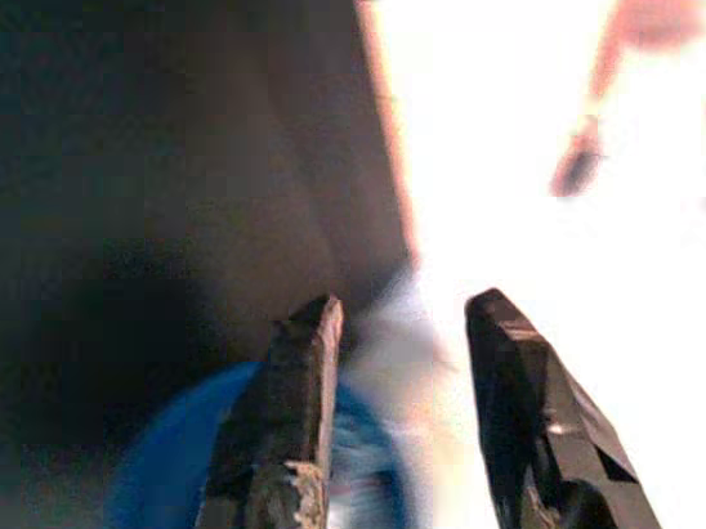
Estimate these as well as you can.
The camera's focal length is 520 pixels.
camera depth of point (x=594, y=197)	914 mm
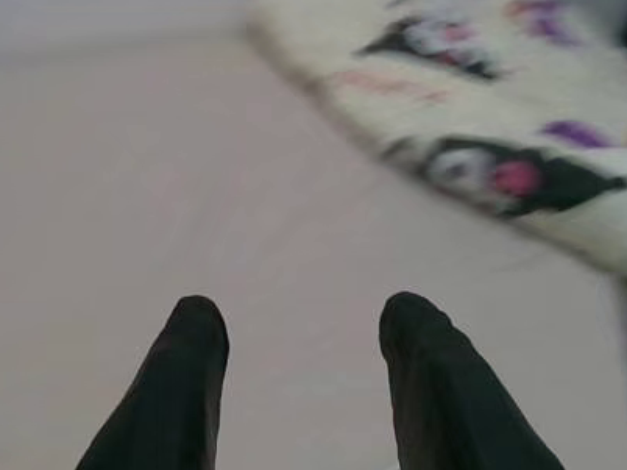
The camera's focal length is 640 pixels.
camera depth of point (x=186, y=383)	76 mm
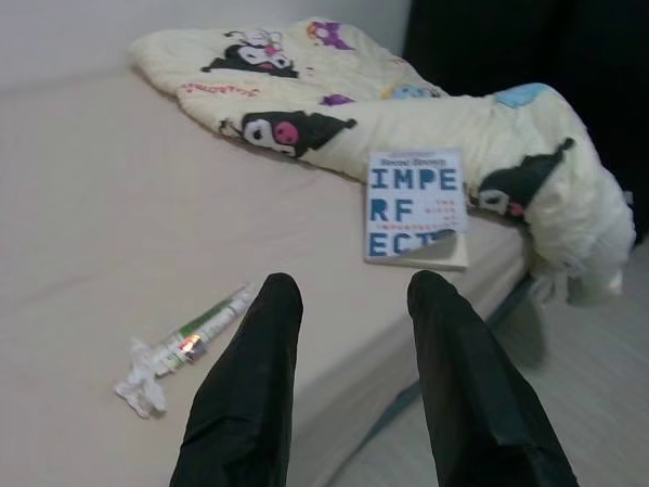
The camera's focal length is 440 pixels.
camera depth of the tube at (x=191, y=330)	509 mm
